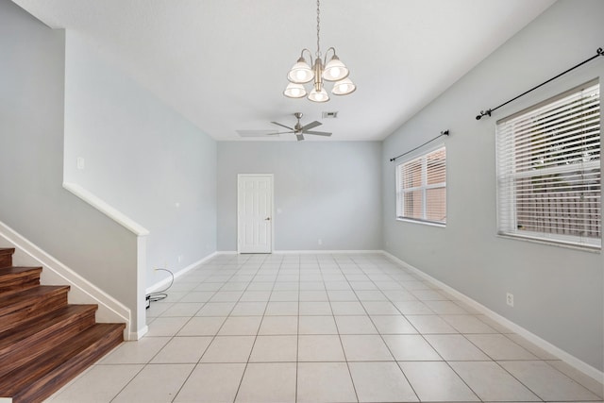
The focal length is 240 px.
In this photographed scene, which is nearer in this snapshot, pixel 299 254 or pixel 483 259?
pixel 483 259

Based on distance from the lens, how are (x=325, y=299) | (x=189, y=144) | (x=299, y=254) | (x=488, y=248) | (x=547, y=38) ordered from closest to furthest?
(x=547, y=38) → (x=488, y=248) → (x=325, y=299) → (x=189, y=144) → (x=299, y=254)

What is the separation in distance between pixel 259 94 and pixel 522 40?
2.91 meters

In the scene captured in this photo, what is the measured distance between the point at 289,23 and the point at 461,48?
5.79 feet

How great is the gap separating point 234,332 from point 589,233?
297cm

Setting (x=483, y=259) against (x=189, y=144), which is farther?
(x=189, y=144)

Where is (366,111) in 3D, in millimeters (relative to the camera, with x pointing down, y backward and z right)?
(-1540, -4109, 1110)

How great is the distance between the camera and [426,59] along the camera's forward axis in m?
2.62

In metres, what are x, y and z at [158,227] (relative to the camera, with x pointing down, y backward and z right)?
(0.39, -3.51, -2.11)

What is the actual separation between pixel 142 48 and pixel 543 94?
12.2ft

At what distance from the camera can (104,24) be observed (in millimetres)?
2100

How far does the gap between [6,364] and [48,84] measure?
226 centimetres

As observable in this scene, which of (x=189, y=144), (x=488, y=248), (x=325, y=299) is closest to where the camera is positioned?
(x=488, y=248)

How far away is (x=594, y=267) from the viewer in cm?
165

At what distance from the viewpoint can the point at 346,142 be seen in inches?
238

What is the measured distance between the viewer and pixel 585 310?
1.70 meters

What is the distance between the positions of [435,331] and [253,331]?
5.83ft

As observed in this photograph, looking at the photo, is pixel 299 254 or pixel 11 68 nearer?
pixel 11 68

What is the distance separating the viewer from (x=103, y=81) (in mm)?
2609

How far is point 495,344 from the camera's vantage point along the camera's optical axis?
2092 mm

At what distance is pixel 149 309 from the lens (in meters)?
2.87

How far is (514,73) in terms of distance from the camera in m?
2.26

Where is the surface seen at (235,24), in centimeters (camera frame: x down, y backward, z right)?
(-155, -209, -58)
